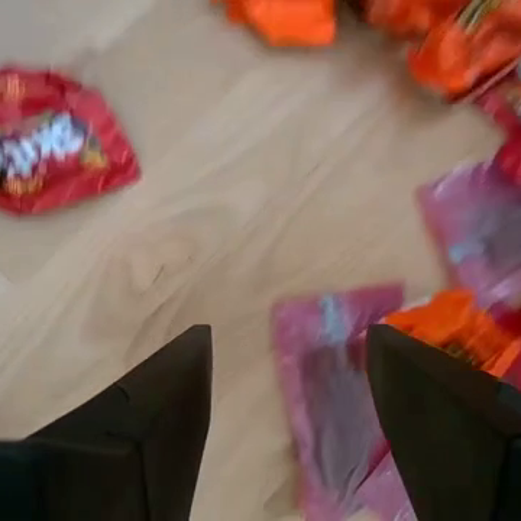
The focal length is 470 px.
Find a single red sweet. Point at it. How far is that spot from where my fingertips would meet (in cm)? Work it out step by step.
Where the fingertips would meet: pixel (287, 348), depth ≈ 11.0 cm
Single red sweet: pixel (16, 138), depth ≈ 17.5 cm
Ahead = object depth - fingertip depth = 17.5 - 11.0 = 6.5 cm
Right of the fingertips ≈ -9.6 cm
Down from the fingertips ≈ -6.7 cm
Total distance = √(ahead² + right² + down²) = √(6.5² + (-9.6)² + (-6.7)²) = 13.4 cm
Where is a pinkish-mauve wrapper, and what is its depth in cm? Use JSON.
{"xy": [323, 391], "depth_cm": 20.9}
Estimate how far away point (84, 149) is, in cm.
18.3
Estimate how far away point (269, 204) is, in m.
0.204
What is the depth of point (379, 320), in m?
0.204
